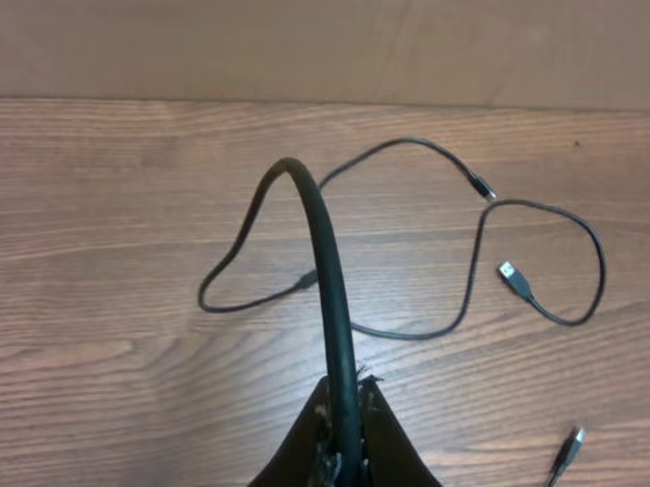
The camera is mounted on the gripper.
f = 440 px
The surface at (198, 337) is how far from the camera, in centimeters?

Approximately 40.4 centimeters.

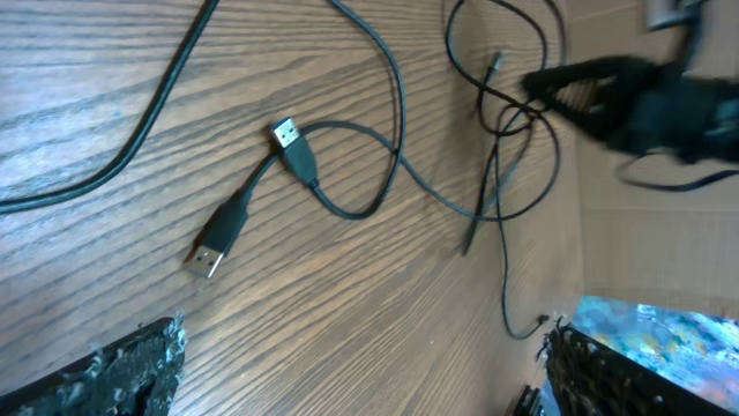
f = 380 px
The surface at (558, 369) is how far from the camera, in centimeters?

Approximately 9.1 centimeters.

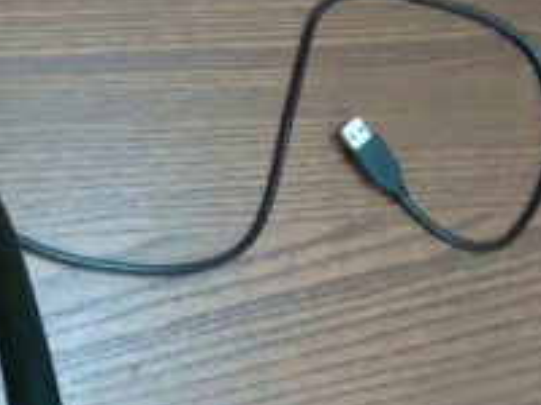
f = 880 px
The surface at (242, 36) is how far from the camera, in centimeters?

Approximately 46.3 centimeters.

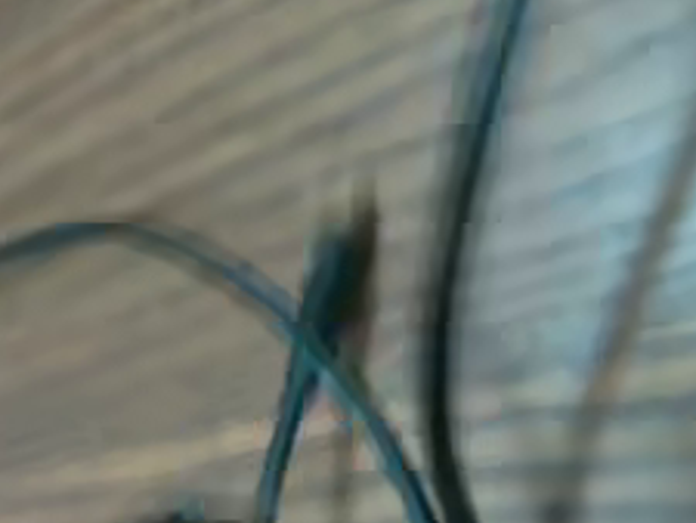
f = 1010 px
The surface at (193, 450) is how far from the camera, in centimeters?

Approximately 22.6 centimeters.

